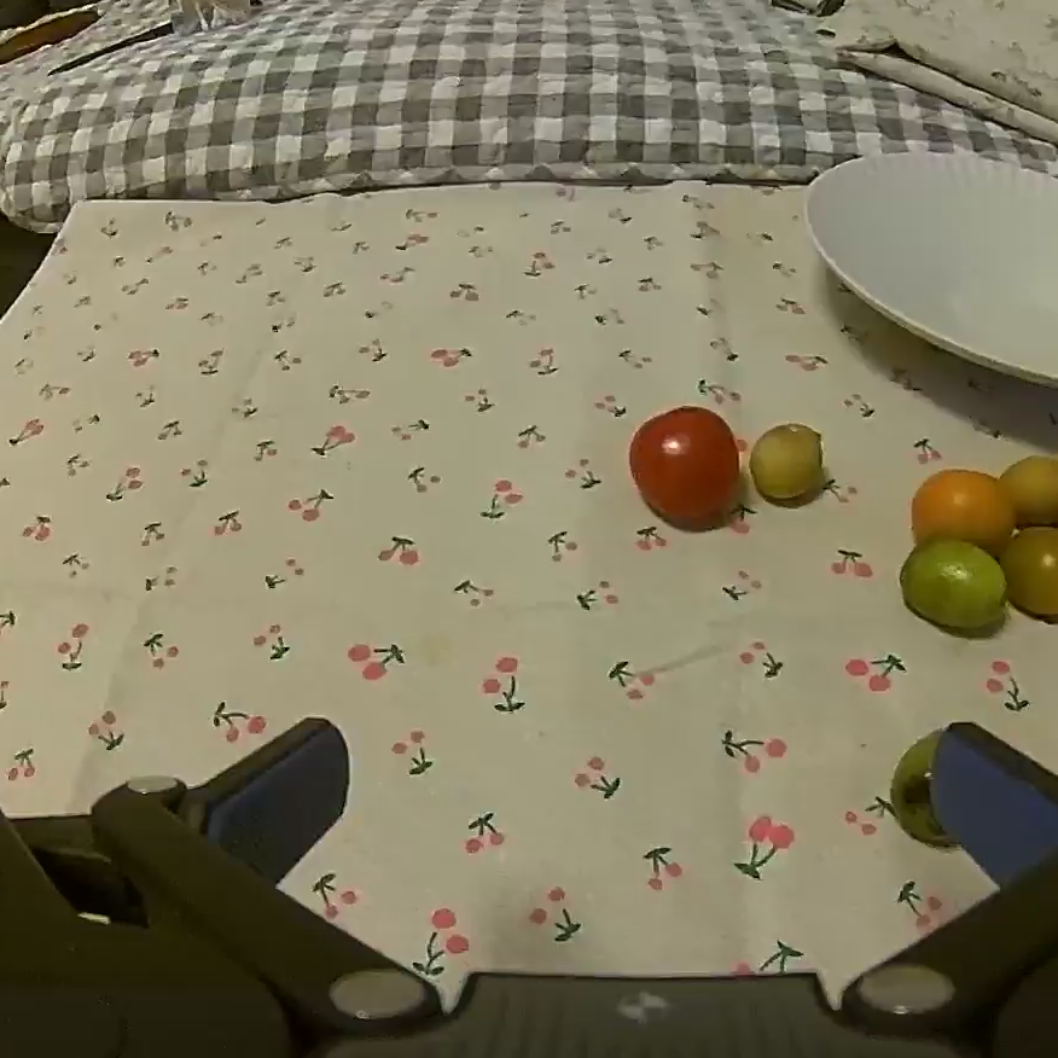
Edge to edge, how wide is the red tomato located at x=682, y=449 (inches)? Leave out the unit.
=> 1.5
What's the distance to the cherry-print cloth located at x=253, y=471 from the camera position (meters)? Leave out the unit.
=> 0.326
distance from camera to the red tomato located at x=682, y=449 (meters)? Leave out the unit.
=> 0.299
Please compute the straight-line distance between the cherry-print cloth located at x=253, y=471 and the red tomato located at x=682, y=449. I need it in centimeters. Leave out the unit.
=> 16.7
